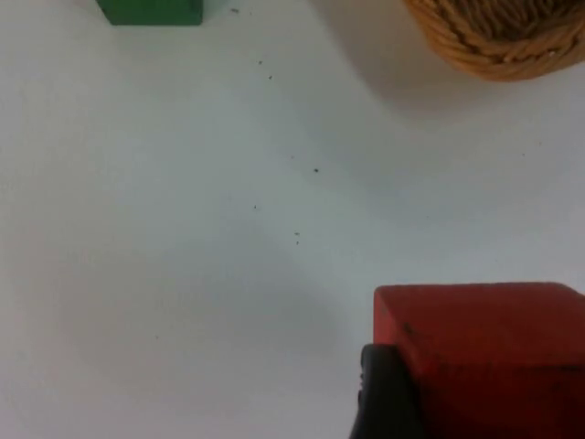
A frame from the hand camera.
Distance of point [207, 273] from the lens?
(A) 285 mm
(B) 103 mm
(C) 171 mm
(D) 475 mm
A
The red cube near [484, 351] or point [101, 127]: which one is nearer the camera?
(A) point [101, 127]
(B) the red cube near [484, 351]
B
Depth ordering question: point [314, 101] in front of point [399, 301] relative to the camera?
(A) No
(B) Yes
A
From this vantage point, how far off is point [338, 155]?
(A) 293 mm
(B) 186 mm
A
Report the depth value at point [58, 424].
(A) 518 mm
(B) 274 mm
B
What's the camera's distance to point [193, 305]?
(A) 469 mm
(B) 283 mm
B
Tell me the distance between point [314, 101] and the red cube near [484, 351].
(A) 215 mm
(B) 142 mm
(C) 327 mm
(D) 496 mm
A
